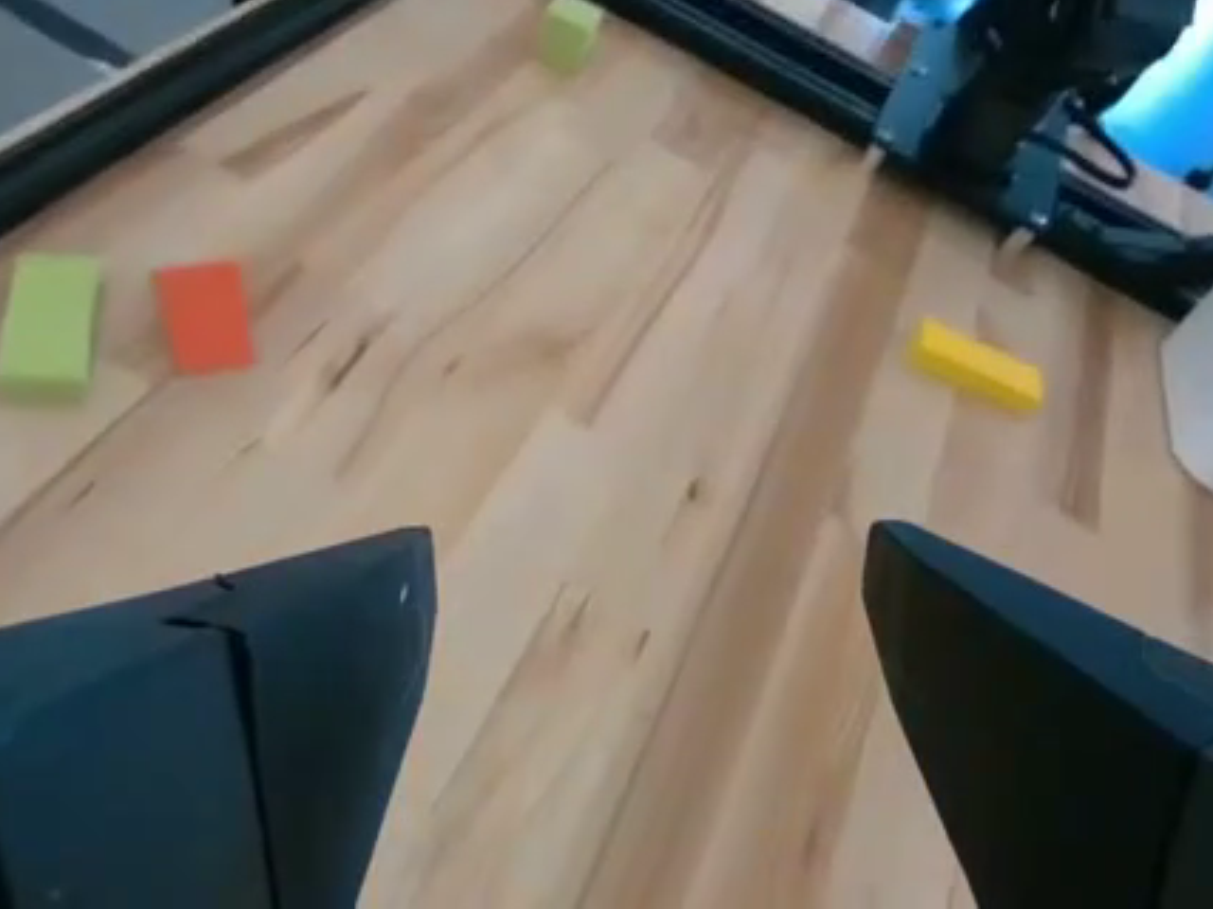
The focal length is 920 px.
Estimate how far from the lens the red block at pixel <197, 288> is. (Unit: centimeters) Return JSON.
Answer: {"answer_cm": 38.0}
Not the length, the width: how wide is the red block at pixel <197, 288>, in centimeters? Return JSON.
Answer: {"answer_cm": 3.2}
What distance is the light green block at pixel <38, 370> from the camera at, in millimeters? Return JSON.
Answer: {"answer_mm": 332}
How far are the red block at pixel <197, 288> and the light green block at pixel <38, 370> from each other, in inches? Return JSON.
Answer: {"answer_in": 2.8}
